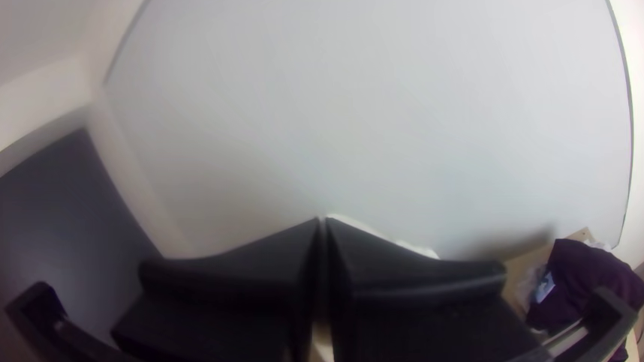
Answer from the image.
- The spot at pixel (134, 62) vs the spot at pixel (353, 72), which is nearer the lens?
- the spot at pixel (353, 72)
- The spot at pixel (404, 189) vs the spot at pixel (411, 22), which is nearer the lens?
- the spot at pixel (411, 22)
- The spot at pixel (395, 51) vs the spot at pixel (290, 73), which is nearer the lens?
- the spot at pixel (395, 51)
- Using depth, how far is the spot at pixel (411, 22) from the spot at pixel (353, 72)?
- 17.5 centimetres
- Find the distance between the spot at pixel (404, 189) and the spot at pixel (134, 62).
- 109.7 centimetres
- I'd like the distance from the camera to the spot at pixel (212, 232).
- 106.9 centimetres
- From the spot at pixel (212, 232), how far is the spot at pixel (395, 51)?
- 101.4 centimetres
